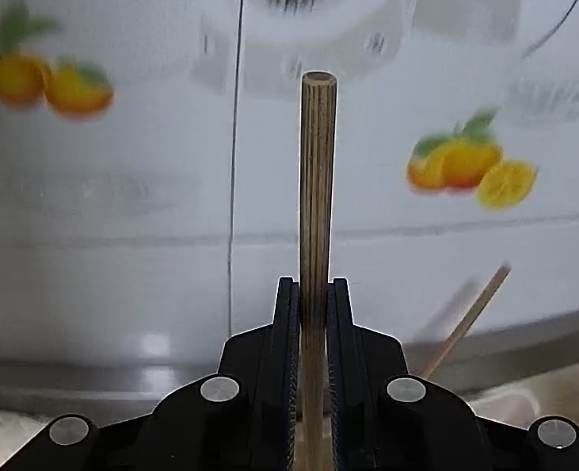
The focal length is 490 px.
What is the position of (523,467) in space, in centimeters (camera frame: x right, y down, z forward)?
(3.7, 3.9, 6.6)

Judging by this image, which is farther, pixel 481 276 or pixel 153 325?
pixel 481 276

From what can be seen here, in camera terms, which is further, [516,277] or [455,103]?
[516,277]

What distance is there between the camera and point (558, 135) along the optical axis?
0.281m

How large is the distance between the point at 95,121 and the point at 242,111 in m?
0.075

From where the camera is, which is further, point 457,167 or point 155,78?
point 457,167

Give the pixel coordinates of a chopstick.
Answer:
[318, 181]

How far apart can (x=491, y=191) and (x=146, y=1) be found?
0.235 metres

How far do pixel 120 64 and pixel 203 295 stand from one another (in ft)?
0.497

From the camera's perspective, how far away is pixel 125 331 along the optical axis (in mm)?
312

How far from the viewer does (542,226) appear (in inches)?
12.89

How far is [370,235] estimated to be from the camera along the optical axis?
29.8 centimetres

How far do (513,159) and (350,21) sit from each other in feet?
0.472

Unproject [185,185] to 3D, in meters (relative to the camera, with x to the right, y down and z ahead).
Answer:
(-0.055, -0.026, 0.255)

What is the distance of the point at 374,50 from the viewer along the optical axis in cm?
22.8

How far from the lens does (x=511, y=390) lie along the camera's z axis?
0.392 m

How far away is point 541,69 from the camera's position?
249mm

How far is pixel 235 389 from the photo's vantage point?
0.277ft
